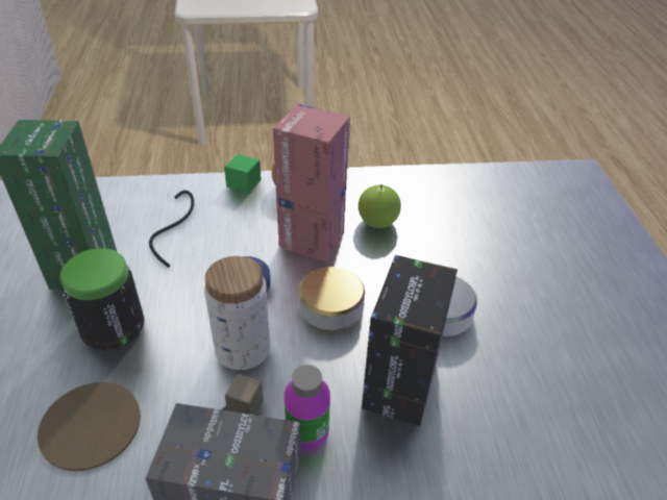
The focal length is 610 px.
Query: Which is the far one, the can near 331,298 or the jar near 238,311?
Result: The can is more distant.
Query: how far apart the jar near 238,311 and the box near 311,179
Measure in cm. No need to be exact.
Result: My estimate is 21 centimetres.
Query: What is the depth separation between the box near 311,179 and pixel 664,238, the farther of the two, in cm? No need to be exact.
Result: Pixel 664,238 is 108 centimetres farther back.
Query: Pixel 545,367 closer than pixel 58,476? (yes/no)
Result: no
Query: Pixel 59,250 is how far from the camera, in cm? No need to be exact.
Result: 75 centimetres.
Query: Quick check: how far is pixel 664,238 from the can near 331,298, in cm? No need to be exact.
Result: Roughly 148 centimetres.
